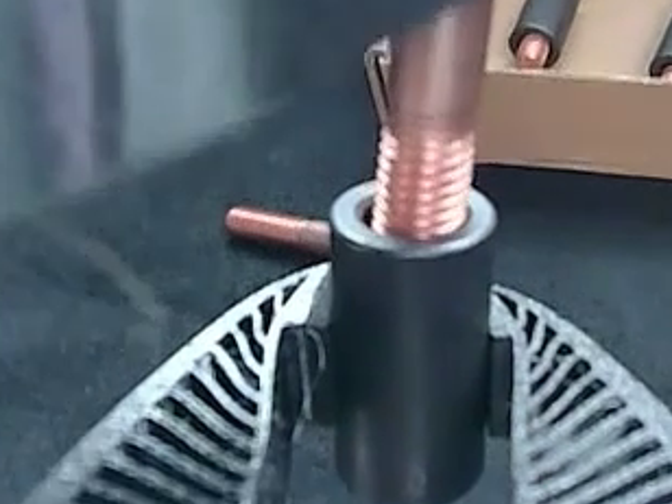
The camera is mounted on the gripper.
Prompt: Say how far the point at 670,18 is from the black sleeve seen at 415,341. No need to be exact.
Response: Approx. 256 millimeters.

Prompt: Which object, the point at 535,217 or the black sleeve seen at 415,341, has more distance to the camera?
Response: The point at 535,217.

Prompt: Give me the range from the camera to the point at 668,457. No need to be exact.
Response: Approx. 96 millimeters.

